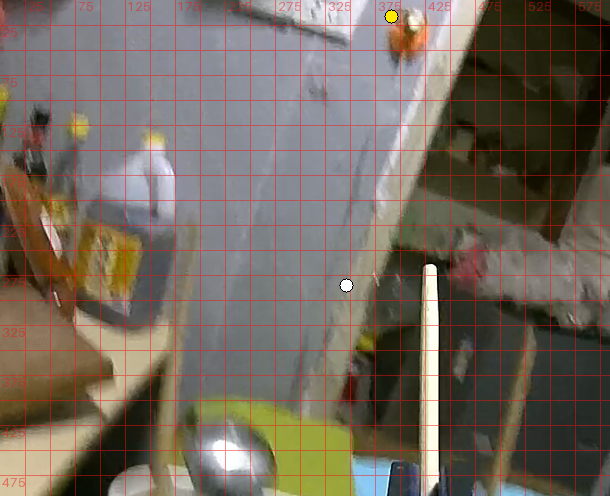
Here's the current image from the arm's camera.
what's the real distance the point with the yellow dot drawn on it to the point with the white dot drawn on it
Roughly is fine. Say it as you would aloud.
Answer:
three hundred ninety-six millimetres
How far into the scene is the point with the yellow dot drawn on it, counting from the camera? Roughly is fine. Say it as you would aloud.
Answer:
seven hundred eleven millimetres
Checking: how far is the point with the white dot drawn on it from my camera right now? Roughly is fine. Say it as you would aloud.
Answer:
seven hundred sixty-one millimetres
